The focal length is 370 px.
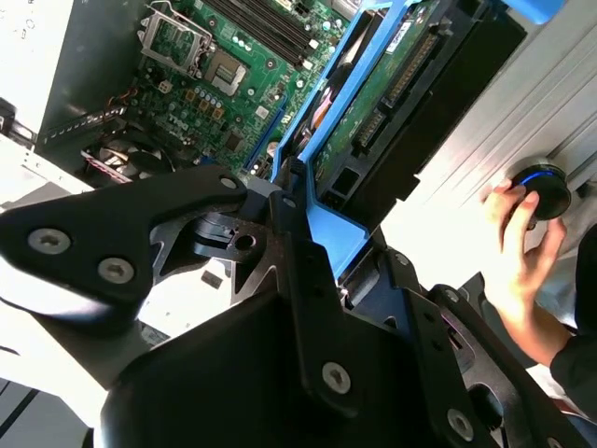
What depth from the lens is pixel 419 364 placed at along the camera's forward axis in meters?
0.080

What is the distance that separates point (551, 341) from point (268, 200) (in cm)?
66.1

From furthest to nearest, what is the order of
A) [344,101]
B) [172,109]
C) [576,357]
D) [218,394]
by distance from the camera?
[576,357] > [172,109] > [344,101] > [218,394]

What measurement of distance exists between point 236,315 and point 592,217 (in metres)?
0.852

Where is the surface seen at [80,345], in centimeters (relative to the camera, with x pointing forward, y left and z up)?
(6.3, 3.8, -2.1)

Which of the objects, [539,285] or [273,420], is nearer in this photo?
[273,420]

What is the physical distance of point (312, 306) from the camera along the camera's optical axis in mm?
78

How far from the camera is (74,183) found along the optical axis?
0.330 metres

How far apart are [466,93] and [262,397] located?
10.3cm

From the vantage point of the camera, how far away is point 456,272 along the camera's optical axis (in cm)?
53.3

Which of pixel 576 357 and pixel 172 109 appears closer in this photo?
pixel 172 109

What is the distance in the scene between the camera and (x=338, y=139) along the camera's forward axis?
0.142 meters

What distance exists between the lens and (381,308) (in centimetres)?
11.2

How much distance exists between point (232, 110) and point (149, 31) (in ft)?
0.385

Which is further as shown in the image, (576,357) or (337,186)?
(576,357)

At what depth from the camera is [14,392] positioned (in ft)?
3.462

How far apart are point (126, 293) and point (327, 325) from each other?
0.128 feet

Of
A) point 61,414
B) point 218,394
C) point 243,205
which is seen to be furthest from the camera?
point 61,414

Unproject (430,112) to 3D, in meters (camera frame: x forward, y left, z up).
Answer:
(0.116, -0.042, 0.035)

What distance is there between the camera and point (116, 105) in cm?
43.5

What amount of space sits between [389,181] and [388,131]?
1.8 centimetres

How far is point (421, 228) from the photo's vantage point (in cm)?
50.6

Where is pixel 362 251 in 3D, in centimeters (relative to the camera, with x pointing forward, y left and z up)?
(14.0, -2.5, -1.1)
